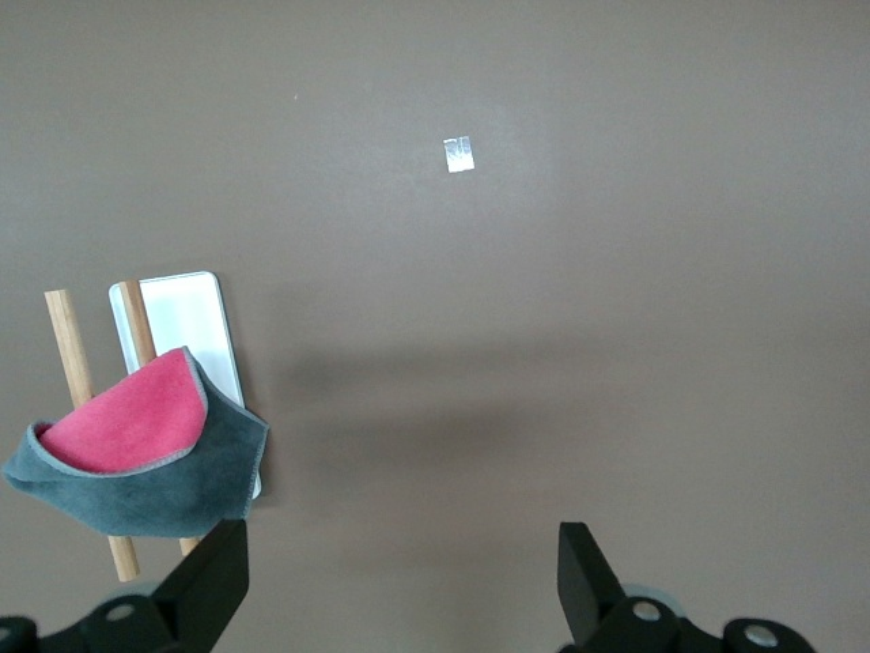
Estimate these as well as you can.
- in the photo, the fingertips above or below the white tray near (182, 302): below
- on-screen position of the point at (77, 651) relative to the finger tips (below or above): below
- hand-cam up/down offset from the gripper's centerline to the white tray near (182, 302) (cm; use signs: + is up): +6.0
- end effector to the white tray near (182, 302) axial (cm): 36.3
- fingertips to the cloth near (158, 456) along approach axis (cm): 25.6
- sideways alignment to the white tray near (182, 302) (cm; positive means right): -24.5
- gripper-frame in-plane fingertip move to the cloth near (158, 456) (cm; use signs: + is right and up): -21.8, -6.1
